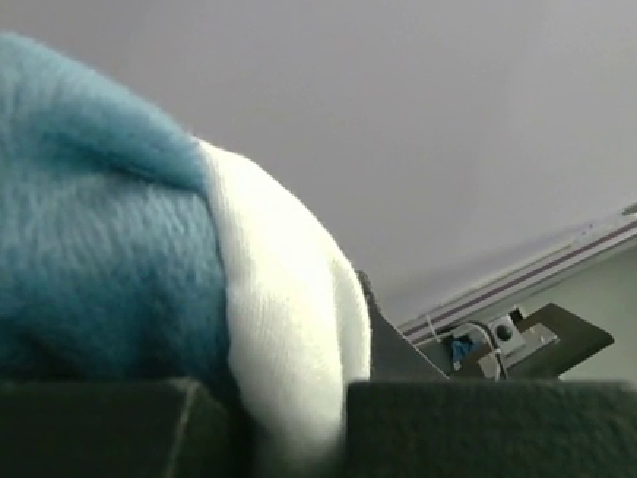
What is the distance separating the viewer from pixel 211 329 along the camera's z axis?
7.6 cm

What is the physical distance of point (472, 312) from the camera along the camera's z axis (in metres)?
0.817

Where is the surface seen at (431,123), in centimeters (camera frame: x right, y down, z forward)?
(12.6, -12.8, 62.0)

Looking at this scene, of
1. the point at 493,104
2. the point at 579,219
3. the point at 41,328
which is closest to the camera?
the point at 41,328

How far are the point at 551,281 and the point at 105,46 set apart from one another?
64.2 cm

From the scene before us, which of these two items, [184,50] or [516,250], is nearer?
[184,50]

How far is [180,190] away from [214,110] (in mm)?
509

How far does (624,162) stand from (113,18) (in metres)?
0.625

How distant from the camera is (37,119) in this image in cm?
8.1

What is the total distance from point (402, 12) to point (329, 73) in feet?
0.301

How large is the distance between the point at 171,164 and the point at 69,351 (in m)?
0.029

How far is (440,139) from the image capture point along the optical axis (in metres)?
0.638

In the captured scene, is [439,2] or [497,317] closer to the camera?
[439,2]

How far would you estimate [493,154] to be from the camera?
665 millimetres

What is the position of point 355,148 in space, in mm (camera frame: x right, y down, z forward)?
(41, -100, 625)

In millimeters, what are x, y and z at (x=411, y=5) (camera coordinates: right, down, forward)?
(88, -223, 528)

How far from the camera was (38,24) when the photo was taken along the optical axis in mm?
504

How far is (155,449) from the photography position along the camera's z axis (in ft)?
0.110

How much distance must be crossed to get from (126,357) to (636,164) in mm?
789

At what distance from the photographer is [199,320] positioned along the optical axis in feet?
0.250

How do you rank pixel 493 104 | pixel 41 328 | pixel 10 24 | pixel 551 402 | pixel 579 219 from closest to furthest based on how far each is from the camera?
pixel 551 402
pixel 41 328
pixel 10 24
pixel 493 104
pixel 579 219

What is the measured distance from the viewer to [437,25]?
0.547 metres

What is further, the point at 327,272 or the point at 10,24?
the point at 10,24
